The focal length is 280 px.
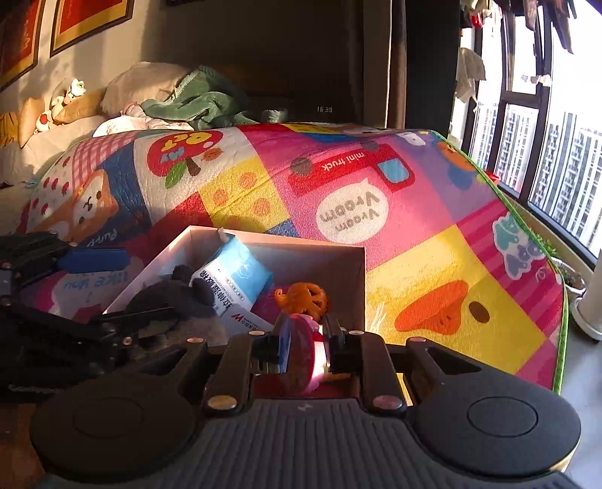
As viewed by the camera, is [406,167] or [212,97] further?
[212,97]

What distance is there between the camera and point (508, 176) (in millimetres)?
2249

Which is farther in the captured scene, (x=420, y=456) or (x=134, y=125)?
(x=134, y=125)

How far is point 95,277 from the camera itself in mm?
307

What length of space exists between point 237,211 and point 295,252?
4.63 inches

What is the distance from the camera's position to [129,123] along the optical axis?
63.3 cm

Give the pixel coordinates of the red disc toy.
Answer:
(301, 361)

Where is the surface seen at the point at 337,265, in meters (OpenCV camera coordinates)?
(0.033, 0.012, 0.280)

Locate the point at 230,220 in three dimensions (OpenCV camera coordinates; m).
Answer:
(-0.097, -0.044, 0.356)

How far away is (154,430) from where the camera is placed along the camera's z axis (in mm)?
42

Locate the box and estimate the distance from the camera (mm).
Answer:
[354,271], 272 mm

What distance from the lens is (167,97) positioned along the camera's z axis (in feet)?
2.556

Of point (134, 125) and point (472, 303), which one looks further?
point (134, 125)

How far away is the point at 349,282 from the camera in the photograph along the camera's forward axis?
276 millimetres

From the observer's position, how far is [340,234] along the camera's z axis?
33.4 centimetres

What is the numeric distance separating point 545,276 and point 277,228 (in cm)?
36.9

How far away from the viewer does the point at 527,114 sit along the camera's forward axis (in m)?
1.758

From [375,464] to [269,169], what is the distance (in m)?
0.348

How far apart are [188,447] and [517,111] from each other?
10.426 ft
